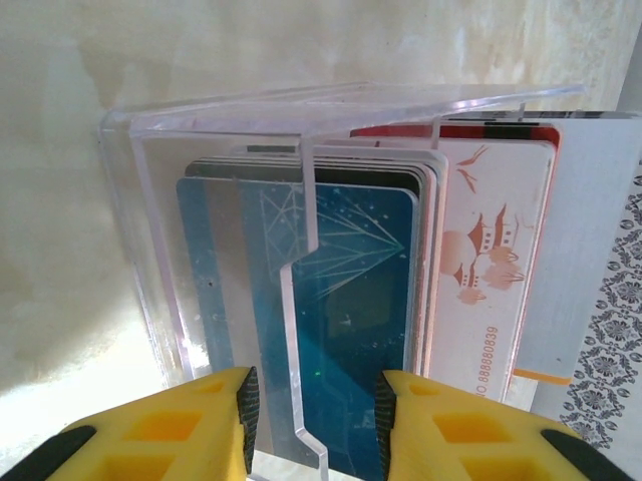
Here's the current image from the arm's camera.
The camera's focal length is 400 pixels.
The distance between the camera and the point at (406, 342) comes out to 88 mm.
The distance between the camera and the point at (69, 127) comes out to 80 mm.
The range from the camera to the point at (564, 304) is 118 mm.
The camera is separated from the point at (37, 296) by 84 mm.
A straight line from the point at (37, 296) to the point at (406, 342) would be 81 mm long.
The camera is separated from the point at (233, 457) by 71 mm.
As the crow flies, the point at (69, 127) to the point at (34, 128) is 6 mm.
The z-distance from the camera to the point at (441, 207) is 84 mm.
